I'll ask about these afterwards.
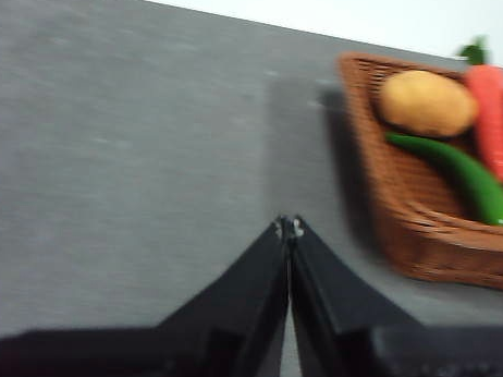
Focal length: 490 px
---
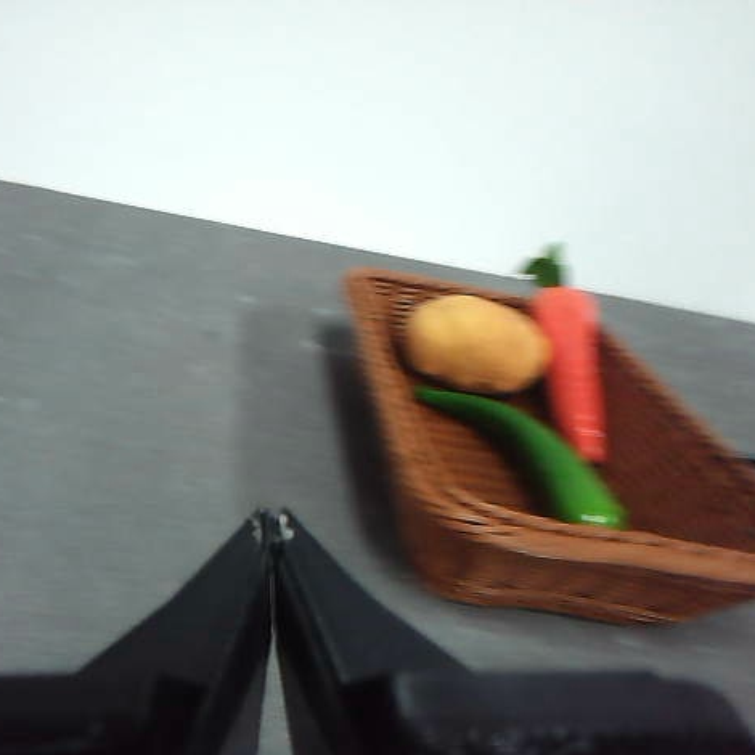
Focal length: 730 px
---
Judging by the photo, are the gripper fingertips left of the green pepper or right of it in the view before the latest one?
Left.
